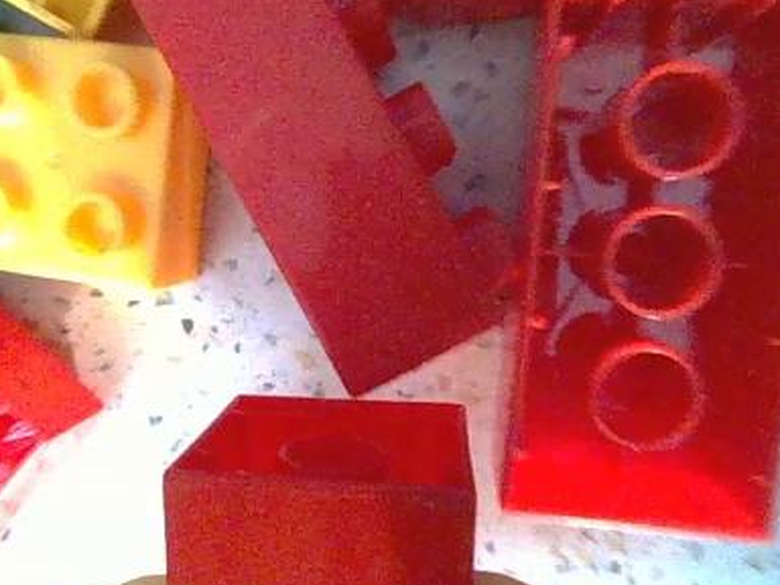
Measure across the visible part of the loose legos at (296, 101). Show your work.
Real span ≈ 1.9 cm
Opposite edges: (212, 150), (364, 63)
Apparent span = √((364 − 212)² + (150 − 63)²) = 175 px
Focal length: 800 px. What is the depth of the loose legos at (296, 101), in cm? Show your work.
Distance = focal length × real span ÷ apparent span = 800 × 1.9 ÷ 175 = 8.7 cm
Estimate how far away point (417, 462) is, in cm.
8.2
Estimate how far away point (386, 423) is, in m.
0.093
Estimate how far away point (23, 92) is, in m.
0.101
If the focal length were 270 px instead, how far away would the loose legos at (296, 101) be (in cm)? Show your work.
Distance = focal length × real span ÷ apparent span = 270 × 1.9 ÷ 175 = 2.9 cm
